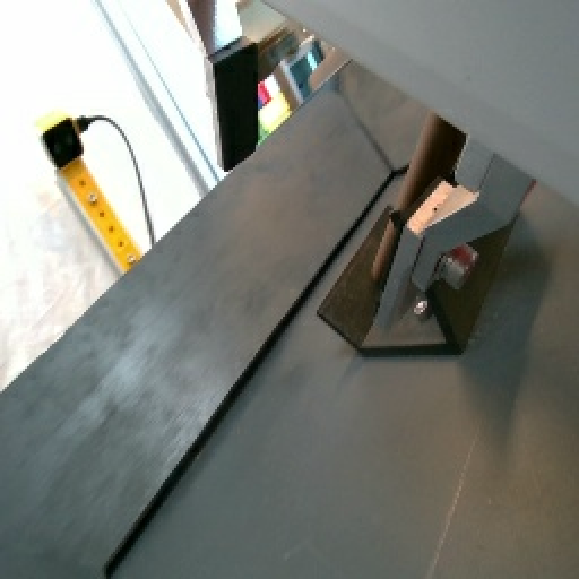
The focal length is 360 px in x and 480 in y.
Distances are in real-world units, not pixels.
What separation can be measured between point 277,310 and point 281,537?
0.229 meters

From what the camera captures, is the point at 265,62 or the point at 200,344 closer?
the point at 200,344

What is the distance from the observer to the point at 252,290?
429mm

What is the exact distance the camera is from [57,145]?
0.453 metres

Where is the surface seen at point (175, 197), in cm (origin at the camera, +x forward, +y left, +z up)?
(59.0, 17.9, 11.8)

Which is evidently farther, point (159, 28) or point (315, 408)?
point (159, 28)

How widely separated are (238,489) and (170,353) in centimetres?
16.9

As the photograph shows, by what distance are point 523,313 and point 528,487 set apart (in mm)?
85

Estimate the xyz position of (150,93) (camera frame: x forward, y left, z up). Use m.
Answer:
(0.568, 0.214, 0.240)

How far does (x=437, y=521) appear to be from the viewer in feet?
0.487

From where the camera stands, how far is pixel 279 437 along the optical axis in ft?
0.885

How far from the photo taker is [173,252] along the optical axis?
465 millimetres

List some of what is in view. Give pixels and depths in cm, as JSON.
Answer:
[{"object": "yellow tape measure", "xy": [87, 193], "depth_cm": 49.0}]

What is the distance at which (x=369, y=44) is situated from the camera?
0.078m

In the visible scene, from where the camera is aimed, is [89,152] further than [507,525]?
Yes

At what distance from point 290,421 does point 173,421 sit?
0.140m

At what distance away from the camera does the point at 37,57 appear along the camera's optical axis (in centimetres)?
50.2

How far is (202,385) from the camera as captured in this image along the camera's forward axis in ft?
1.210
